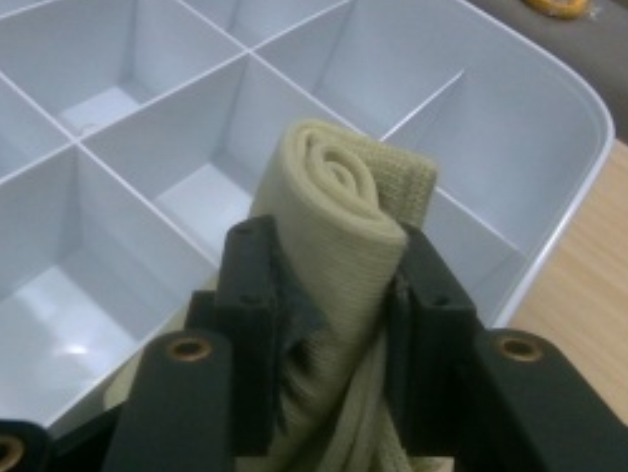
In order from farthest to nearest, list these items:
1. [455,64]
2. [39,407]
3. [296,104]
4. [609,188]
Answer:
1. [609,188]
2. [455,64]
3. [296,104]
4. [39,407]

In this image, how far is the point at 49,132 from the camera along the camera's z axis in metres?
0.164

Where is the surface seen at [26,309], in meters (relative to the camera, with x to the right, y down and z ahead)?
(-0.100, 0.025, 0.182)

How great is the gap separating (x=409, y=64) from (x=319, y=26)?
0.149 ft

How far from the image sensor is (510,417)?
2.37 inches

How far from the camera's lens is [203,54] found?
0.735 ft

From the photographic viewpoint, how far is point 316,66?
26.4 centimetres

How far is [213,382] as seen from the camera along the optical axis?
0.201 ft

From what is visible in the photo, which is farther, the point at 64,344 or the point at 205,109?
the point at 205,109

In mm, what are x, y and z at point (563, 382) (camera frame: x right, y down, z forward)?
(28, 17, 65)

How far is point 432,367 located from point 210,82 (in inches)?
6.12

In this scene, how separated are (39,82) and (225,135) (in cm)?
7.9

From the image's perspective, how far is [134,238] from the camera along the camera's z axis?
0.167 meters

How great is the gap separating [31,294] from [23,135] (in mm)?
55

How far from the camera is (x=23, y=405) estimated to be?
0.165 meters

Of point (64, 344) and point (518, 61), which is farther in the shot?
point (518, 61)

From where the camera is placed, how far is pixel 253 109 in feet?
0.728
